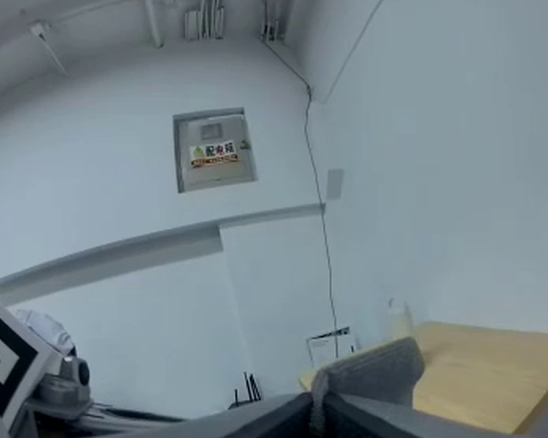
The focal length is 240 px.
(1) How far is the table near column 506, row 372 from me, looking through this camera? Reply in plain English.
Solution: Approximately 278 mm.
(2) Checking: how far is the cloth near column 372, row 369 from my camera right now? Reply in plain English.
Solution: It's 100 mm away.
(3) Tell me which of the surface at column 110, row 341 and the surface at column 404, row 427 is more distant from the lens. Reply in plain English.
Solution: The surface at column 110, row 341 is further.
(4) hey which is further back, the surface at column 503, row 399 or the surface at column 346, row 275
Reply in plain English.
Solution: The surface at column 346, row 275.
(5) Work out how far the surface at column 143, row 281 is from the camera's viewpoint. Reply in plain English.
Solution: I'd estimate 1323 mm.
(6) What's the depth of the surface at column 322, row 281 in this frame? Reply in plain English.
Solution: About 1362 mm.
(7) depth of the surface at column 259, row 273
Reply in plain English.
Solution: Around 1332 mm.
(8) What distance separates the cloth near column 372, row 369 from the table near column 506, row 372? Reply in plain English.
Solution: That's roughly 521 mm.
